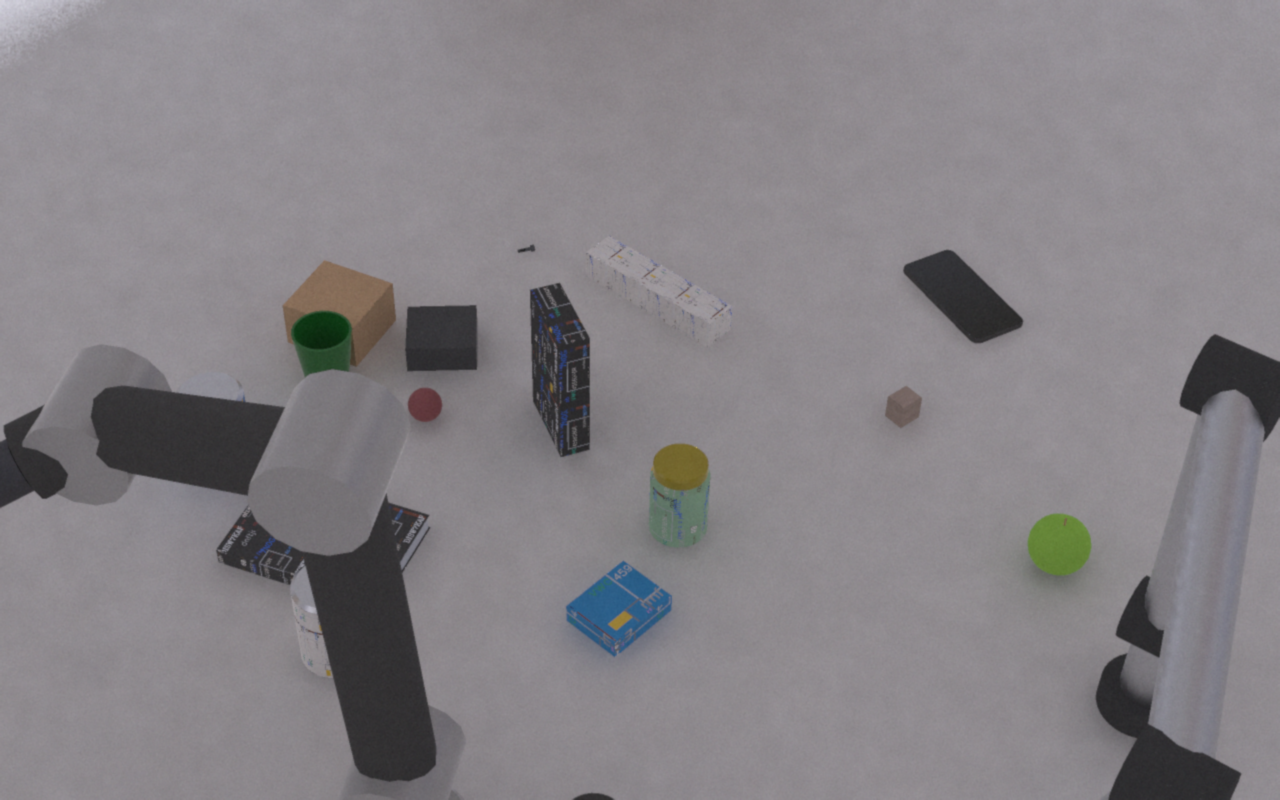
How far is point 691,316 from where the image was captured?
7.563 feet

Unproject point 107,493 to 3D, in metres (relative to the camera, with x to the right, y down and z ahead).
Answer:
(-0.457, 0.080, 1.652)

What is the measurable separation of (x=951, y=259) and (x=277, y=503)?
1238 mm

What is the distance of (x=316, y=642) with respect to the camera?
6.271ft

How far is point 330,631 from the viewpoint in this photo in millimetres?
1545

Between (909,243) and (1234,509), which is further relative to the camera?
(909,243)

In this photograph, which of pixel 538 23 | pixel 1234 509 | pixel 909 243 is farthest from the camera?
pixel 538 23

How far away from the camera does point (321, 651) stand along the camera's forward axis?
1.920 m

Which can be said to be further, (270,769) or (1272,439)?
(1272,439)

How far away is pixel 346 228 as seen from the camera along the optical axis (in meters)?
2.465

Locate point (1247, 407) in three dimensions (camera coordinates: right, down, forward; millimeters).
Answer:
(495, 6, 1567)

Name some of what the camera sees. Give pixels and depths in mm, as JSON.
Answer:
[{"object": "box", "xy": [441, 338], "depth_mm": 2266}]

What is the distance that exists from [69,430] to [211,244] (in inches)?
34.10

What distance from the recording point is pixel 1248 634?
201.8 centimetres

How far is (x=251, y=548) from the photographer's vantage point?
204.9cm

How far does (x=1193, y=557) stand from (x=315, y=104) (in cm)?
154.7

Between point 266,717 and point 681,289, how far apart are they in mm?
744

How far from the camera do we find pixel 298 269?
2406 mm
